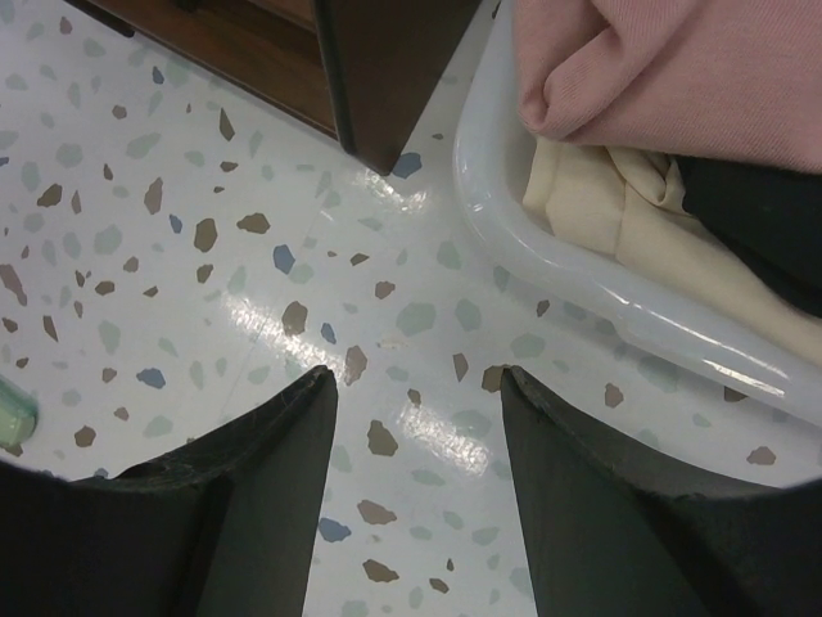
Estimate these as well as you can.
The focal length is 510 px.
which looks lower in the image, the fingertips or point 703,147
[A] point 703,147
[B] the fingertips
B

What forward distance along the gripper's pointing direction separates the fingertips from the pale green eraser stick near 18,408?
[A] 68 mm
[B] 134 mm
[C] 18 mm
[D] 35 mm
A

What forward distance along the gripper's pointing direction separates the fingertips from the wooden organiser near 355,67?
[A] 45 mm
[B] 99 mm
B

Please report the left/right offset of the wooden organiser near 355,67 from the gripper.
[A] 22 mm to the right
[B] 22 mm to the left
B

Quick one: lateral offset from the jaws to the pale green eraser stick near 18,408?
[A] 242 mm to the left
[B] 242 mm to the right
A

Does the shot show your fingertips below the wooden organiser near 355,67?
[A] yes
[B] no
A

